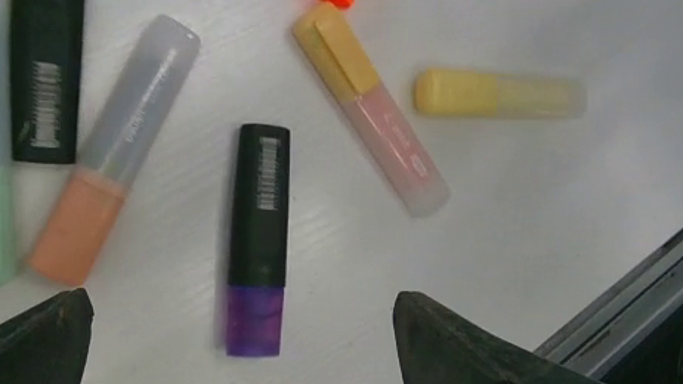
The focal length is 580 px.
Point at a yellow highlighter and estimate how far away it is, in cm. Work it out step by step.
Position in the image: (445, 90)
Opposite edges: (499, 74), (499, 117)
Size in pixels = 117 − 74 = 43 px
Real size ≈ 2.2 cm
Distance from the camera = focal length × real size ÷ size in pixels = 580 × 2.2 ÷ 43 = 29.7 cm
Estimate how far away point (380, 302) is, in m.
0.30
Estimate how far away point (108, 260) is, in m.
0.24
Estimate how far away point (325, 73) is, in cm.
27.0
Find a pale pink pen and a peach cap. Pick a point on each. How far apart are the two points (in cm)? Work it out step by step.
Pale pink pen: pixel (324, 34), depth ≈ 26.2 cm
Peach cap: pixel (90, 201), depth ≈ 22.6 cm
Offset in the image plane ≈ 12.3 cm
Depth offset = 26.2 − 22.6 = 3.6 cm
Distance = √(offset in the image plane² + depth offset²) = √(12.3² + 3.6²) = 12.8 cm
